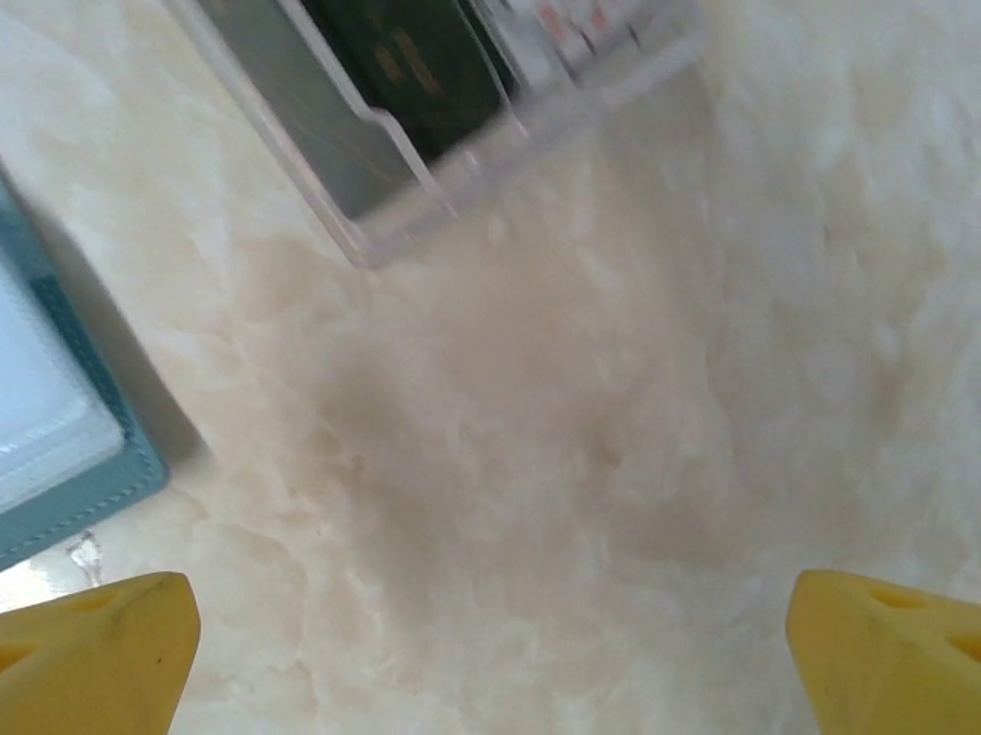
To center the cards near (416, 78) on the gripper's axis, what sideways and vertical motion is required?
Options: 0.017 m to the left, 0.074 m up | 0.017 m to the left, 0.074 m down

0.017 m to the left, 0.074 m up

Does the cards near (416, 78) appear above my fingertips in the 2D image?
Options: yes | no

yes

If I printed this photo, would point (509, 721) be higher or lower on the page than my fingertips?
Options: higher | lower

lower

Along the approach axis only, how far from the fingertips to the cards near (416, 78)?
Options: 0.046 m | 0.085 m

0.085 m

